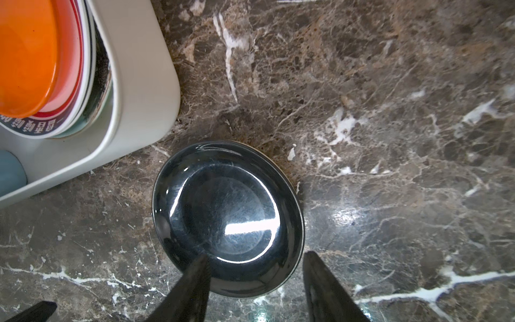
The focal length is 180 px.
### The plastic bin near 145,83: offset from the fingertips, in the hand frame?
7.3 cm to the left / 7.6 cm up / 6.7 cm forward

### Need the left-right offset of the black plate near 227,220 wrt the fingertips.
2.8 cm to the left

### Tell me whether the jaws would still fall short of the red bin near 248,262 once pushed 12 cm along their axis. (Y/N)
I don't see any red bin in this image.

